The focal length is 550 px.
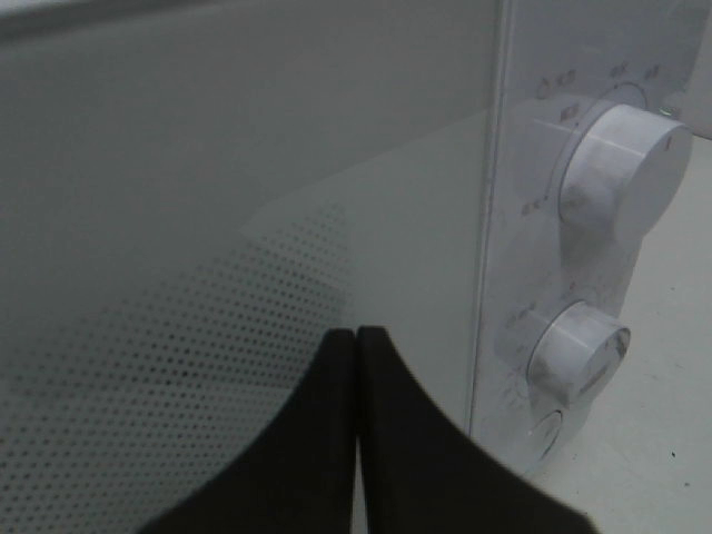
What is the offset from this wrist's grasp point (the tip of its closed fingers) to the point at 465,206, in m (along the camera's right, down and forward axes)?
(0.027, -0.040, 0.011)

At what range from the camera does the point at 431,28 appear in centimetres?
10.4

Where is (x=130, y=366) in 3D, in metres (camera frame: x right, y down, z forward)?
(-0.037, 0.020, 0.091)

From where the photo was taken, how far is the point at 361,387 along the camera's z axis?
0.318 ft

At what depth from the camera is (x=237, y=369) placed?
106 millimetres

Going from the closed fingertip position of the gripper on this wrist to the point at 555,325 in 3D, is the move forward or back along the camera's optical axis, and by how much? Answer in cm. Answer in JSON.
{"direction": "forward", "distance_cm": 4.3}

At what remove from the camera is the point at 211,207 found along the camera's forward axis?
90mm

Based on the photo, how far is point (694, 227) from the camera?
0.361m

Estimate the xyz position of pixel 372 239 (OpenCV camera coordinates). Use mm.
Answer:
(4, -1, 118)

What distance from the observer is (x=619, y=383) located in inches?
10.68

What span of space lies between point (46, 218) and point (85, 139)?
0.012m

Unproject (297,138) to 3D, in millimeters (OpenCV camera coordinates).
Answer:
(-10, -18, 96)

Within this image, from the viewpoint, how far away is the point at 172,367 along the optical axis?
0.096 m

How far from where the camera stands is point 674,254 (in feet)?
1.122

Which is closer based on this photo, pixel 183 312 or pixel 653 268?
pixel 183 312

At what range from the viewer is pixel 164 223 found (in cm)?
8.5

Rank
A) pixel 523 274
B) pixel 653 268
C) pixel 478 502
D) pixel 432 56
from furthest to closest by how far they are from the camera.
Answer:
pixel 653 268, pixel 523 274, pixel 432 56, pixel 478 502

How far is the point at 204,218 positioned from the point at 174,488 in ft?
0.181

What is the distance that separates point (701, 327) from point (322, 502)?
300 mm

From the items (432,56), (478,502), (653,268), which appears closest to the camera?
(478,502)

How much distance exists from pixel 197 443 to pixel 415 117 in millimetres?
77

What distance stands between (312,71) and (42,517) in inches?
3.38

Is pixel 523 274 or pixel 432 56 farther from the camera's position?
pixel 523 274

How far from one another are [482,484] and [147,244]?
58mm

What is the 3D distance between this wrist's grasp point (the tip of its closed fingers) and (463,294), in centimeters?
4.2

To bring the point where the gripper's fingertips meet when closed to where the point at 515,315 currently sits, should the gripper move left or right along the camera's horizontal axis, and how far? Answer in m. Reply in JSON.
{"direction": "right", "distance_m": 0.046}

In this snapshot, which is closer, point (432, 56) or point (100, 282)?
point (100, 282)
